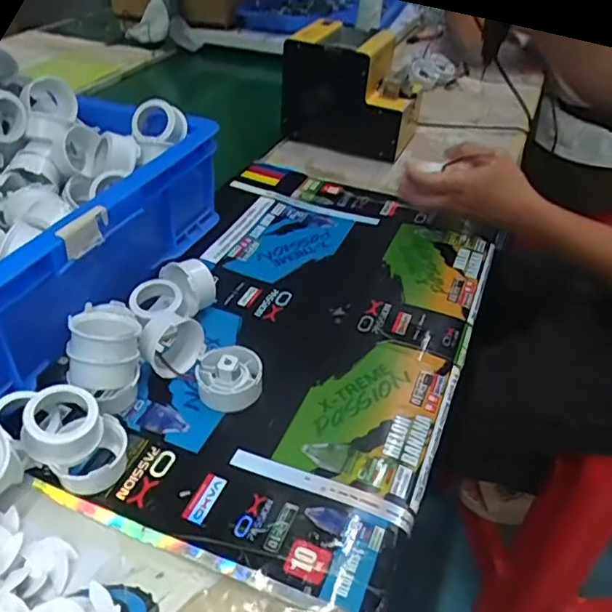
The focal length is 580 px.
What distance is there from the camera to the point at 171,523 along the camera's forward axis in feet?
1.296

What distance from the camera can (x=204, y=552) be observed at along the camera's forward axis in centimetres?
37.7

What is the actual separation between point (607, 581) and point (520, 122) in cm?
91.2

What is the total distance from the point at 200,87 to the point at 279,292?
881mm

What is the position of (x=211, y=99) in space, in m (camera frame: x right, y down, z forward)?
(-0.215, -0.469, 1.308)

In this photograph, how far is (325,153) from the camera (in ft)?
2.780

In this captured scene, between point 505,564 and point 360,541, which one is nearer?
point 360,541

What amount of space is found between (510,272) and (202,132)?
1.851 feet

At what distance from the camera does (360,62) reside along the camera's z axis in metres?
0.783

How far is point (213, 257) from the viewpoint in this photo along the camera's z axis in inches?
25.07

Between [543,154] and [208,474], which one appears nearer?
[208,474]

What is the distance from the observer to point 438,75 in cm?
110.4

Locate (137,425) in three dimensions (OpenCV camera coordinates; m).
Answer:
(-0.134, 0.095, 0.459)

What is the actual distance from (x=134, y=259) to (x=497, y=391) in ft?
1.515

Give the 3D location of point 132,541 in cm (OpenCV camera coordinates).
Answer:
(-11.6, 15.8, 38.6)

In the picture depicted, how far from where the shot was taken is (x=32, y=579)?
35.6cm

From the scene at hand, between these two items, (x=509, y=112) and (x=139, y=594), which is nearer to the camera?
(x=139, y=594)

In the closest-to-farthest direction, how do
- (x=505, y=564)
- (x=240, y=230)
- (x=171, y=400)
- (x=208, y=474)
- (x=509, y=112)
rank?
(x=208, y=474) → (x=171, y=400) → (x=240, y=230) → (x=509, y=112) → (x=505, y=564)

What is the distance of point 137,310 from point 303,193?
32.1 centimetres

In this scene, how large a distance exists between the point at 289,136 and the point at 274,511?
2.020 ft

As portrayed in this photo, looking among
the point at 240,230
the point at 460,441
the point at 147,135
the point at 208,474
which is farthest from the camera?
the point at 460,441

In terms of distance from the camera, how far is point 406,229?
2.268ft

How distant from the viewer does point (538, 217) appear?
23.75 inches
